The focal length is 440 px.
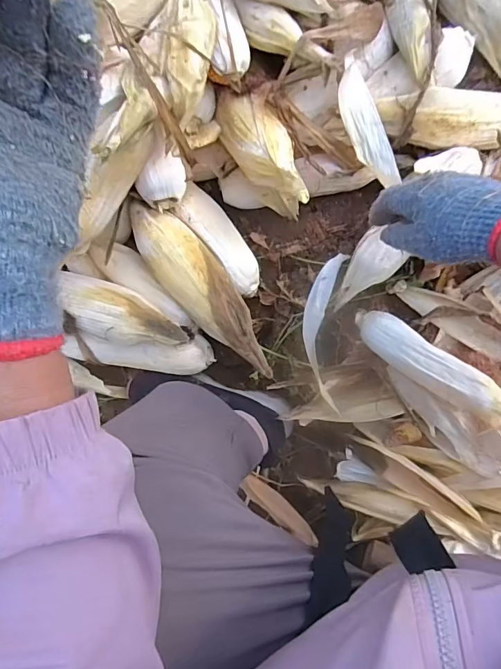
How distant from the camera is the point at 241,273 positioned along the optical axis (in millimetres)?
611

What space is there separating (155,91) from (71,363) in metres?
0.383

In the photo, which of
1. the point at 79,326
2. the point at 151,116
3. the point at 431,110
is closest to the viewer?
the point at 151,116

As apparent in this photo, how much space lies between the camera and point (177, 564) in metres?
0.285

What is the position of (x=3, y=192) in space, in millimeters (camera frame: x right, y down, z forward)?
(-86, -49, 152)

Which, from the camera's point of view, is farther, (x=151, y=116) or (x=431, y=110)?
(x=431, y=110)

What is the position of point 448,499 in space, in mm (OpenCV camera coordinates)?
(278, 232, 615)

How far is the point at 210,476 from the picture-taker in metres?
0.342

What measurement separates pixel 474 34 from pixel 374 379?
465mm

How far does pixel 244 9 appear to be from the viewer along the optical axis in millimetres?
519

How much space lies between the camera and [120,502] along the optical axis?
17.7 centimetres

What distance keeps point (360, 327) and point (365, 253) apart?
0.374ft

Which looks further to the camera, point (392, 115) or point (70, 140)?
point (392, 115)

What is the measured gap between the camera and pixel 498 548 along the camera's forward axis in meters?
0.590

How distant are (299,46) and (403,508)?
2.027 feet

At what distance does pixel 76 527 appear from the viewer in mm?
158

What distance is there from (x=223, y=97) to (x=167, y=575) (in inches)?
21.07

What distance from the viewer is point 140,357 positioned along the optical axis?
0.619 metres

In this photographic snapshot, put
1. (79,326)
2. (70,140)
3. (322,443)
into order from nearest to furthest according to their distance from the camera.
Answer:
(70,140), (79,326), (322,443)

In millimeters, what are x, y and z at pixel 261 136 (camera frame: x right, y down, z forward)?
(14, -242, 532)

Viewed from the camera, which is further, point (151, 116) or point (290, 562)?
point (151, 116)

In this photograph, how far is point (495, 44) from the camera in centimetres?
55.9

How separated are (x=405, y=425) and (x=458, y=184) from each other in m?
0.388
